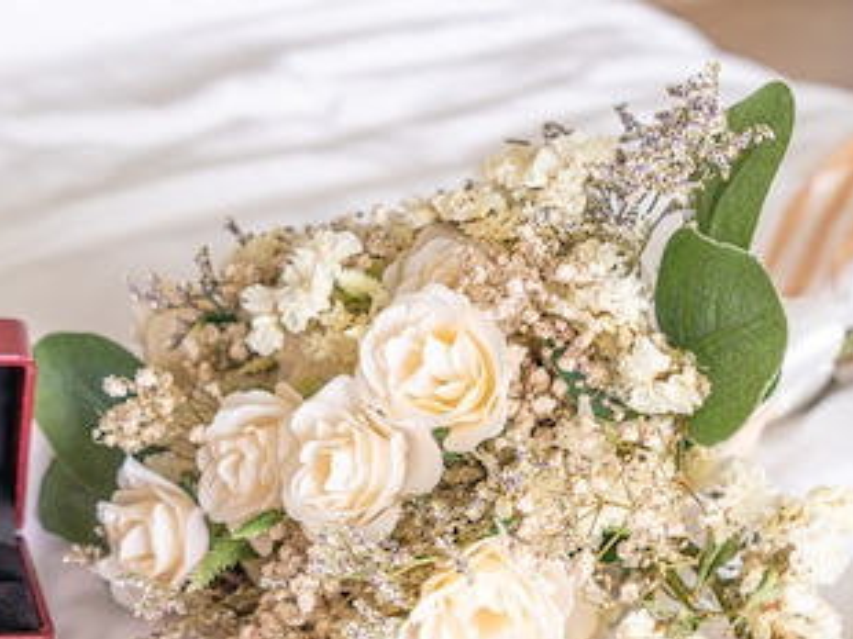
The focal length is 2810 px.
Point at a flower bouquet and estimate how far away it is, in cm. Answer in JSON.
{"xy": [474, 439], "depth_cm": 62.6}
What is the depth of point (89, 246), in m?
0.846
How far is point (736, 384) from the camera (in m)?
0.640
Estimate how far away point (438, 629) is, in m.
0.629
